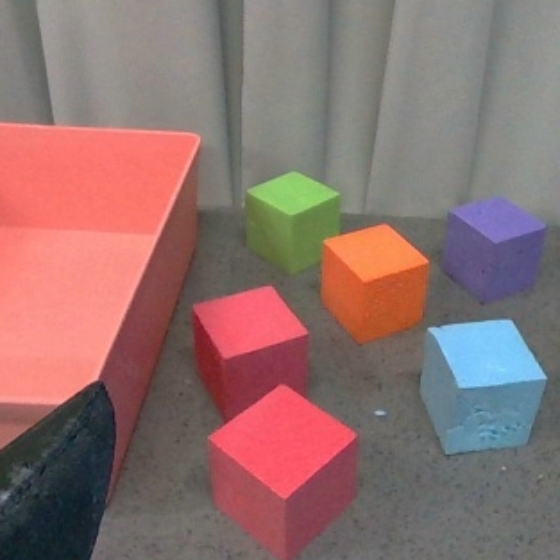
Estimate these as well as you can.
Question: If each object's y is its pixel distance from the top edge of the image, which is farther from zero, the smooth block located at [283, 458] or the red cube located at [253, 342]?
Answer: The smooth block.

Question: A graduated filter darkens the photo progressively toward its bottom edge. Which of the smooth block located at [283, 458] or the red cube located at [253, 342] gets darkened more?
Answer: The smooth block.

